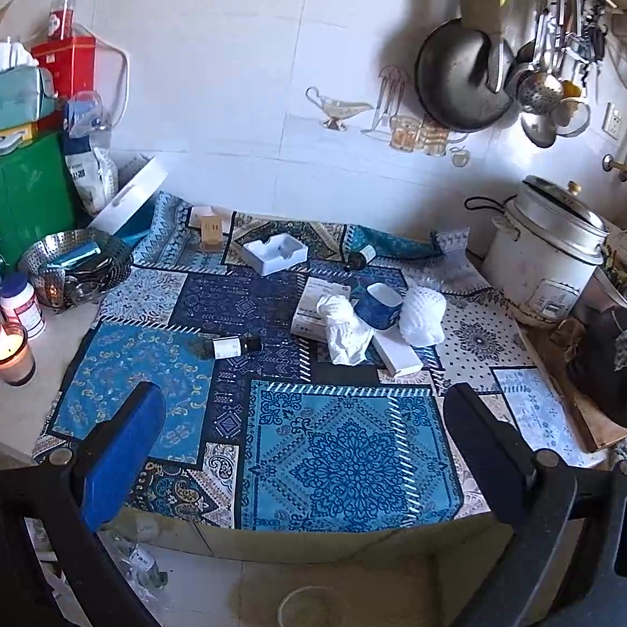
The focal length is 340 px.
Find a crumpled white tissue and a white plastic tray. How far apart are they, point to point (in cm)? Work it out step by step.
Crumpled white tissue: pixel (347, 330), depth ≈ 44.3 cm
White plastic tray: pixel (275, 253), depth ≈ 62.6 cm
Gap across the image ≈ 16.4 cm
Depth gap = 62.6 - 44.3 = 18.3 cm
Straight-line distance = sqrt(gap across the image^2 + depth gap^2) = sqrt(16.4^2 + 18.3^2) = 24.6 cm
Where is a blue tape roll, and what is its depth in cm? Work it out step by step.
Location: (380, 305)
Edges: (361, 294), (398, 318)
Size in the image = sqrt((398 - 361)^2 + (318 - 294)^2) = 44 px
Real size ≈ 6.6 cm
Distance = focal length * real size / size in the image = 340 * 6.6 / 44 = 51.0 cm
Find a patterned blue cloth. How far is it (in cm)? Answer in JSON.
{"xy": [341, 448], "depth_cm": 35.0}
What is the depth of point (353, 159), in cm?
62.3
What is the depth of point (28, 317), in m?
0.355
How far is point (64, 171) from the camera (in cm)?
46.3
